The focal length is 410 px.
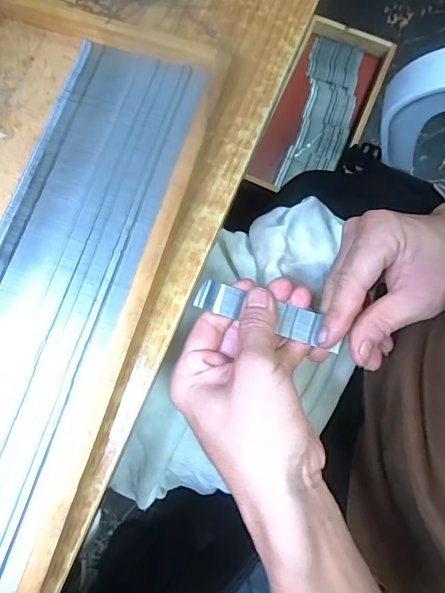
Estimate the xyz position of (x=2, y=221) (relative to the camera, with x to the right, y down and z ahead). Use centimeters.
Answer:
(-15.4, -5.2, 27.0)

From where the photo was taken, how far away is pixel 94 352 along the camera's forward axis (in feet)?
0.837

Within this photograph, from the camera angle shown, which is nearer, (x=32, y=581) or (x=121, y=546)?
(x=32, y=581)

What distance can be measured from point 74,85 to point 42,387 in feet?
0.714

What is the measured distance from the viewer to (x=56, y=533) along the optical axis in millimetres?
233

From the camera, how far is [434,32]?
1.169 meters

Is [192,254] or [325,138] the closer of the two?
[192,254]

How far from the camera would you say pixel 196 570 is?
0.698 m

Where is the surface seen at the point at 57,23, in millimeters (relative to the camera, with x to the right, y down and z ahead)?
(-125, -207, 277)

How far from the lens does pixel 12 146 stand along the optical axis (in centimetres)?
27.6

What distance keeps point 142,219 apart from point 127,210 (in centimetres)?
1.3

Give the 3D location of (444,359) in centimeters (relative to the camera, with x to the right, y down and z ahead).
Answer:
(15.9, 4.2, 32.8)

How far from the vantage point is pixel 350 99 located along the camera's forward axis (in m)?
0.924

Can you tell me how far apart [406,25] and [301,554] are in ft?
4.653

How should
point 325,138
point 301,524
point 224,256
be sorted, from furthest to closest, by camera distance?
1. point 325,138
2. point 224,256
3. point 301,524

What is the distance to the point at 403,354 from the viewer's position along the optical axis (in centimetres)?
34.2

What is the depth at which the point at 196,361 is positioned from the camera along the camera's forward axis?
27.1 centimetres

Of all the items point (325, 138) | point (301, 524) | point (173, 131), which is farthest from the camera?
point (325, 138)

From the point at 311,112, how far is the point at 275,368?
0.826m

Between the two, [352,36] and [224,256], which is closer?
[224,256]

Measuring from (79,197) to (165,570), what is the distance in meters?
0.710

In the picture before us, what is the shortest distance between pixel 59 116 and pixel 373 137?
1.023 meters

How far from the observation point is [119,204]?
27.5cm
